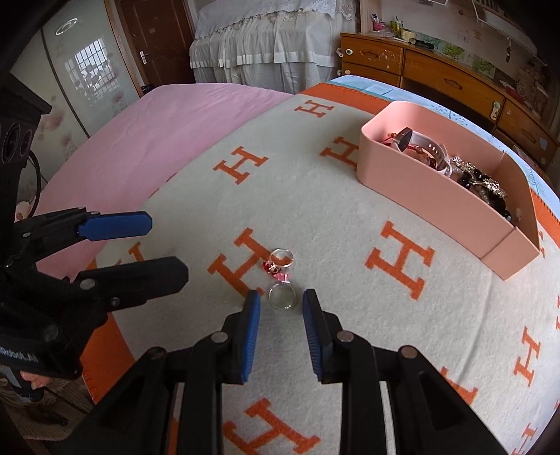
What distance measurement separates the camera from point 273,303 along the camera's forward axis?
130mm

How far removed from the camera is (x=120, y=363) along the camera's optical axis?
115 mm

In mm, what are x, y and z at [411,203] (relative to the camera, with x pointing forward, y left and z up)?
(146, -103, 30)

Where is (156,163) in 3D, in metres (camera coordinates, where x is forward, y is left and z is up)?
(0.475, 0.332, 0.206)

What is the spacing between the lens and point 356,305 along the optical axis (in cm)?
12.2

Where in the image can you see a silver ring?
[281, 296]

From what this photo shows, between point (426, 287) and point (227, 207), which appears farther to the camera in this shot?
point (227, 207)

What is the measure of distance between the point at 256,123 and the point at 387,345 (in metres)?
0.281

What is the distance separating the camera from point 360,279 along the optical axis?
0.130m

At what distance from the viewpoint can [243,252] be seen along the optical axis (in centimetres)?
15.2

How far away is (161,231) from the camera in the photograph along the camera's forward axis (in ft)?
0.577

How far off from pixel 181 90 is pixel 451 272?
1.312 m

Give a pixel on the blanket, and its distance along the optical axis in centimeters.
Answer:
(350,228), 15.1 centimeters

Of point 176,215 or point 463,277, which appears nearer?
point 463,277

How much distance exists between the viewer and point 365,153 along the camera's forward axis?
14.7 centimetres

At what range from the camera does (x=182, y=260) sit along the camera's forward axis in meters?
0.156

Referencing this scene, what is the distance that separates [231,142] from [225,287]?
0.178 metres

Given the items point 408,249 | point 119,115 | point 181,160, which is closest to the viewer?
point 408,249

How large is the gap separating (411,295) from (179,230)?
18.8 centimetres
